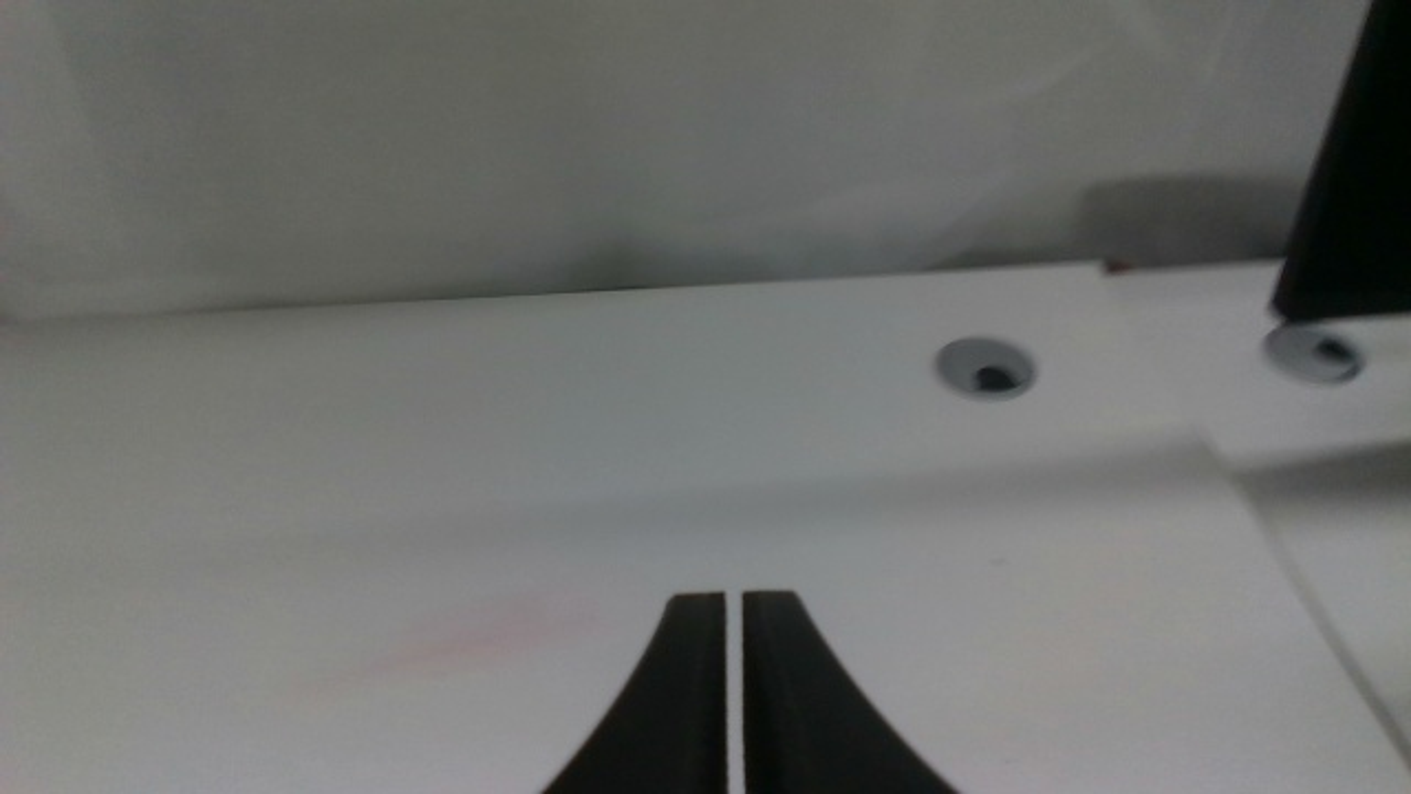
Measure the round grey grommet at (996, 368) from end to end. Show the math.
Actual size ≈ 5.6 cm
Edges: (938, 368), (1035, 368)
Apparent size = 1035 − 938 = 97 px
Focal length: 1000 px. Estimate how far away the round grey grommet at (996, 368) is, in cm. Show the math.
Distance = focal length × actual size ÷ apparent size = 1000 × 5.6 ÷ 97 = 57.7 cm
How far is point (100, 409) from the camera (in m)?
0.539
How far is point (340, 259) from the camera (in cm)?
62.6
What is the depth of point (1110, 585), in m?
0.449
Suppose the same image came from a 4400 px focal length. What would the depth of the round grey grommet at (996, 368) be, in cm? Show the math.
Distance = focal length × actual size ÷ apparent size = 4400 × 5.6 ÷ 97 = 254.0 cm
